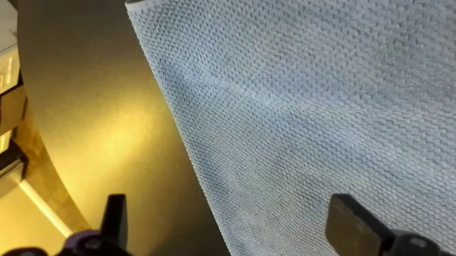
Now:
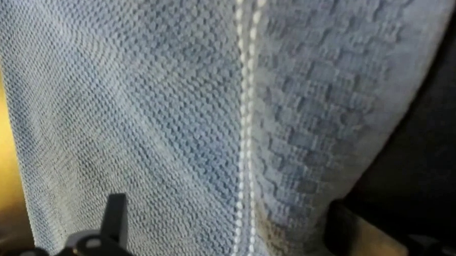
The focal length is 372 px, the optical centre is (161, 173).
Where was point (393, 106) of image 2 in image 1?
out of view
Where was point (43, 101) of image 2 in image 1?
[242, 158]
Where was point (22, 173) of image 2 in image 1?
[218, 220]
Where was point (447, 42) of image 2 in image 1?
out of view
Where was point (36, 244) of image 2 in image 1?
out of view
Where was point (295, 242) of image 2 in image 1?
out of view
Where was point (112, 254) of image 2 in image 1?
on the gripper
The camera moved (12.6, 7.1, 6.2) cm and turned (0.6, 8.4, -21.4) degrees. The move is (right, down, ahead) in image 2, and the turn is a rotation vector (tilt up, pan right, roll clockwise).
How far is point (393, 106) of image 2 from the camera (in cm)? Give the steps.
Match in image 1: out of view, so can't triangulate
Depth by eye ≈ 12.0 cm
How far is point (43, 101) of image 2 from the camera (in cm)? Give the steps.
Match in image 1: (242, 158)
Lens distortion: small
Corrected for the turn = (242, 158) rotated by (-0.6, -8.4, 21.4) degrees = (187, 182)
Parallax in x = 187 - 43 = 144 px
Pixels from centre = 187 - 161 = 26 px
Depth = (focal length * move right - pixels from centre * move ahead) / parallax = (372 * 12.6 - 26 * 6.2) / 144 = (4687.2 - 161.2) / 144 = 4526 / 144 = 31.4 cm
